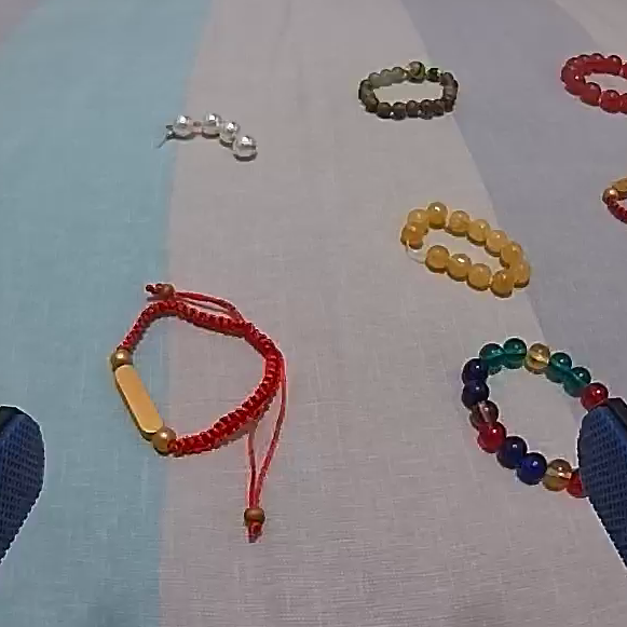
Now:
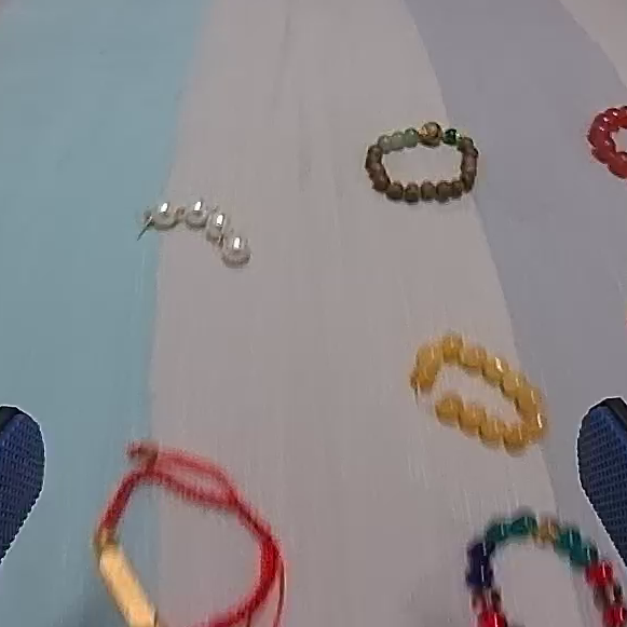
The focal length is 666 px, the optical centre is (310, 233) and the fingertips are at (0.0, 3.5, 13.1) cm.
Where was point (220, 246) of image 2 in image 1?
[231, 147]
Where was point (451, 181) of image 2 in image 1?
[434, 101]
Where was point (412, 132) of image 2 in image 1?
[399, 69]
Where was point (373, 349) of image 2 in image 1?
[366, 219]
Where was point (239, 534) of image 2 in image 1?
[245, 350]
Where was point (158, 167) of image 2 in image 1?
[174, 100]
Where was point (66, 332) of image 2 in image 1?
[95, 211]
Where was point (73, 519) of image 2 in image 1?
[94, 352]
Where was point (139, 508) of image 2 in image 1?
[155, 334]
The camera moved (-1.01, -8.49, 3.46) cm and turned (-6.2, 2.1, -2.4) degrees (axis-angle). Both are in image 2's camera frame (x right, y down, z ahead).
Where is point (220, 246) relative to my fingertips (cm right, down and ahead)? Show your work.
Match in image 1: (231, 147)
Lens distortion: small
Corrected for the turn = (231, 147) rotated by (6.2, -2.1, 2.4) degrees = (210, 68)
Parallax in y = 68 - 246 = -178 px
Pixels from centre = 68 - 233 = -165 px
Depth = (focal length * move down - pixels from centre * move ahead) / parallax = (666 * (-8.49) - (-165) * 3.46) / (-178) = (-5654.34 - (-570.9)) / (-178) = -5083.44 / (-178) = 28.6 cm
Right of the camera = (x - centre x) * depth / focal length = (220 - 310) * 28.6 / 666 = -3.9 cm
Down from the camera = (y - centre y) * depth / focal length = (246 - 233) * 28.6 / 666 = 0.6 cm
Offset = (right, down, depth) - fingertips = (-3.9, 0.6, 28.6) - (0.0, 3.5, 13.1) = (-3.9, -2.9, 15.5) cm
Would the fingertips close on that exact spot? no
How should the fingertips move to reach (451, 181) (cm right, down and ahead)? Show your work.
Match in image 1: (434, 101)
Lens distortion: small
Corrected for the turn = (434, 101) rotated by (6.2, -2.1, 2.4) degrees = (419, 30)
Parallax in y = 30 - 181 = -151 px
Pixels from centre = 30 - 233 = -203 px
Depth = (focal length * move down - pixels from centre * move ahead) / parallax = (666 * (-8.49) - (-203) * 3.46) / (-151) = (-5654.34 - (-702.38)) / (-151) = -4951.96 / (-151) = 32.8 cm
Right of the camera ≈ 7.1 cm
Down from the camera ≈ -2.6 cm
Offset = (right, down, depth) - fingertips = (7.1, -2.6, 32.8) - (0.0, 3.5, 13.1) = (7.1, -6.1, 19.7) cm
Would the fingertips close on that exact spot? no
